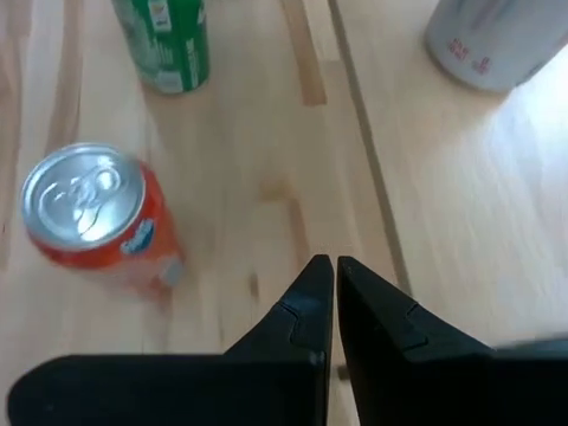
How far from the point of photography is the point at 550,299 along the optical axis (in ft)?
0.540

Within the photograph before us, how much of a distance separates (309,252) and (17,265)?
214mm

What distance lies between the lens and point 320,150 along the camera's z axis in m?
0.349

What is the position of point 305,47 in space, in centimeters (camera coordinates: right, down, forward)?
(2.3, -17.0, 39.2)

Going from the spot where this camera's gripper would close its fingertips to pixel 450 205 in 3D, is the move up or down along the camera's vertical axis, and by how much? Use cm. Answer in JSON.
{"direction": "up", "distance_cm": 2.1}

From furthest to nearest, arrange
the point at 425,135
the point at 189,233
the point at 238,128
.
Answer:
the point at 238,128, the point at 189,233, the point at 425,135

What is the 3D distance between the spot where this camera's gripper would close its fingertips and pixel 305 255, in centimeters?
20.4

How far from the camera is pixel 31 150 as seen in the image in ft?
1.046

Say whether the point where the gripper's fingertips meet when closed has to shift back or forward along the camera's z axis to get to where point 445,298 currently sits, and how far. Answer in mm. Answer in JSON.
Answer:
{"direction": "forward", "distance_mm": 51}

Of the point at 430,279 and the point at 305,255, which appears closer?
the point at 430,279

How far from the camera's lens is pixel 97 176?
0.189 meters

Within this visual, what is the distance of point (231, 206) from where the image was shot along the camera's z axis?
320 millimetres

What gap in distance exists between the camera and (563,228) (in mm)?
179

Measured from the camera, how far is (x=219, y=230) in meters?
0.312

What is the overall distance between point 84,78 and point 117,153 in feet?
0.664

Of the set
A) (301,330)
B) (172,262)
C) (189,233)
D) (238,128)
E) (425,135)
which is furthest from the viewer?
(238,128)

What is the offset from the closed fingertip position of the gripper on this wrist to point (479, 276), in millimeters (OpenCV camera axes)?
(70, 10, 57)

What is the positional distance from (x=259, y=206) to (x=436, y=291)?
0.187m

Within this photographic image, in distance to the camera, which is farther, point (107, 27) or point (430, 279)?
point (107, 27)

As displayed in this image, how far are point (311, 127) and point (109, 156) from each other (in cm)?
20.6

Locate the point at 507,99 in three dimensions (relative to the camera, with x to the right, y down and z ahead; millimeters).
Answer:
(125, -63, 206)

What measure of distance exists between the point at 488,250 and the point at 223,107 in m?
0.263

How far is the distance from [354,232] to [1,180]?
0.922 ft

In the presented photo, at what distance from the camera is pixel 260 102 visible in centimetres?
36.1

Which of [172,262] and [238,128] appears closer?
[172,262]

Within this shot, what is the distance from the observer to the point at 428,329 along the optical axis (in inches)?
2.52

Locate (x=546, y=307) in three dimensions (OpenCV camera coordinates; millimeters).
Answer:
(116, 42, 163)
